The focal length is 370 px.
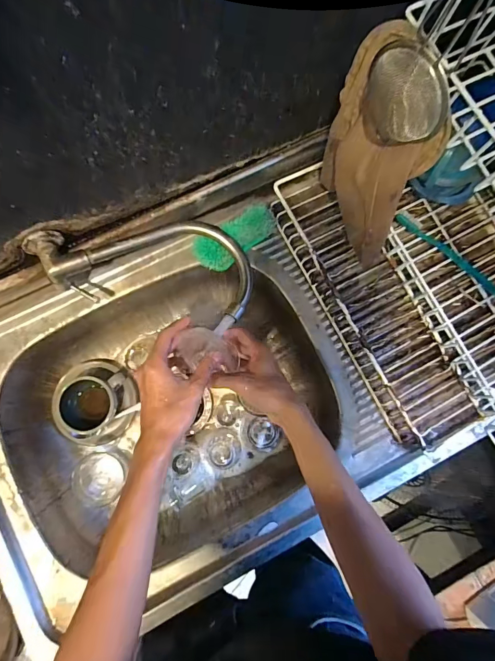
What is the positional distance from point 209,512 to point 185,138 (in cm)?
54.8

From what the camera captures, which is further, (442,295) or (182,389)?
(442,295)

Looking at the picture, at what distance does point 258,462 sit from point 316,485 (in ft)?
0.868

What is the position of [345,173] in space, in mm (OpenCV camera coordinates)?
(123, -195, 466)

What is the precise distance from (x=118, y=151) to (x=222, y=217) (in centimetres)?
22.0

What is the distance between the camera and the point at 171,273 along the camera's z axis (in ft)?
1.868

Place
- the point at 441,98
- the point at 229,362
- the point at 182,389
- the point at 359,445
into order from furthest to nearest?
1. the point at 359,445
2. the point at 229,362
3. the point at 182,389
4. the point at 441,98

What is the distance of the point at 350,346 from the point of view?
0.558m

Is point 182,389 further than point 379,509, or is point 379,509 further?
point 379,509

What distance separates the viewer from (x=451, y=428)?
1.818ft

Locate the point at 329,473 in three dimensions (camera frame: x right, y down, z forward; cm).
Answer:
(8.5, 14.9, 38.9)

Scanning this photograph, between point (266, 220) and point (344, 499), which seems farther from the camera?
point (266, 220)

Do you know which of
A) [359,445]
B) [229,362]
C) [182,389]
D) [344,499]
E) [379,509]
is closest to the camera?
[344,499]

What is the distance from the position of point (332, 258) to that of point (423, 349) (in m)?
0.193

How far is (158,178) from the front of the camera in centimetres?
46.3

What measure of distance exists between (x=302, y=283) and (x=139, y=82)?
13.29 inches

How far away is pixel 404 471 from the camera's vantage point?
536mm

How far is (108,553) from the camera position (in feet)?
1.102

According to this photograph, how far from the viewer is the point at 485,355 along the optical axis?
563 mm

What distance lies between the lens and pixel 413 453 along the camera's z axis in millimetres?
536

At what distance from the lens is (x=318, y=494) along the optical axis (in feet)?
1.302

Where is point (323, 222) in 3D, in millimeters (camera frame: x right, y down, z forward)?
(118, -168, 583)

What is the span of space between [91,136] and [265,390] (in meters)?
0.314
